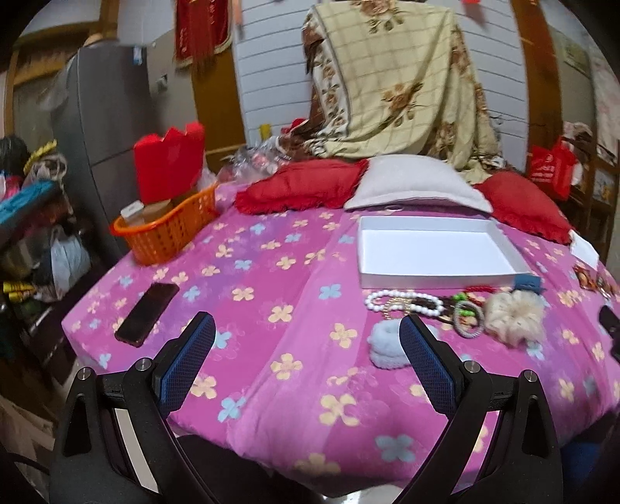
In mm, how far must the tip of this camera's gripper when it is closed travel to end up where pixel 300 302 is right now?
247

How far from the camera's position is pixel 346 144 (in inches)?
39.73

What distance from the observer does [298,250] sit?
504 mm

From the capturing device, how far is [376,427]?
0.20 meters

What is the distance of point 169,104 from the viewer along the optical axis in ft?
4.16

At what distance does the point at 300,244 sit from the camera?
52.4 centimetres

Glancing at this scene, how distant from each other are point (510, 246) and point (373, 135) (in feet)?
2.82

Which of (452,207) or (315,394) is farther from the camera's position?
(452,207)

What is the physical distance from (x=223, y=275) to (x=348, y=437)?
37.0 cm

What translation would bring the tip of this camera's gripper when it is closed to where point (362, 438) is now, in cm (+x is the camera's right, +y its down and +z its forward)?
(5.8, 15.6, 5.8)

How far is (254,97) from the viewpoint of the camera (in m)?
1.18

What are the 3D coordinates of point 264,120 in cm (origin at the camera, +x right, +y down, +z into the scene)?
(-25.0, -79.3, 125.2)

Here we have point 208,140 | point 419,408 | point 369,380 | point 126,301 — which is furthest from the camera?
point 208,140

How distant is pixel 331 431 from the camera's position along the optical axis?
7.87 inches

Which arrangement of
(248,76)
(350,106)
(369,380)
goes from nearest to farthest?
(369,380)
(350,106)
(248,76)

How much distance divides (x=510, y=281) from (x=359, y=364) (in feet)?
1.05

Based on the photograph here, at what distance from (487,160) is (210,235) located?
131.6cm

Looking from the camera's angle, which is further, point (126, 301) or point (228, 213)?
point (228, 213)

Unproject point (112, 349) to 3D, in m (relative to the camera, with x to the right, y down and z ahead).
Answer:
(-0.344, 0.169, 0.295)

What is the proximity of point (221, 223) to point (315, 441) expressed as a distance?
59.6cm

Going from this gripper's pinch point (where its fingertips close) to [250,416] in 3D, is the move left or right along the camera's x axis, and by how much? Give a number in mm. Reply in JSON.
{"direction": "left", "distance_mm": 63}

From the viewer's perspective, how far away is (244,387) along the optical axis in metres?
0.25

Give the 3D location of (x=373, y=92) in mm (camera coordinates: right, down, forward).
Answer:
(327, -785, 937)

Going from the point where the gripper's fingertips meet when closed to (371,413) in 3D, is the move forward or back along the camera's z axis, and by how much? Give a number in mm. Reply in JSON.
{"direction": "forward", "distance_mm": 81}

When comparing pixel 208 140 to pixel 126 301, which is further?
pixel 208 140

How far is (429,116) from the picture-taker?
83.2 centimetres

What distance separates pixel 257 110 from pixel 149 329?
1331mm
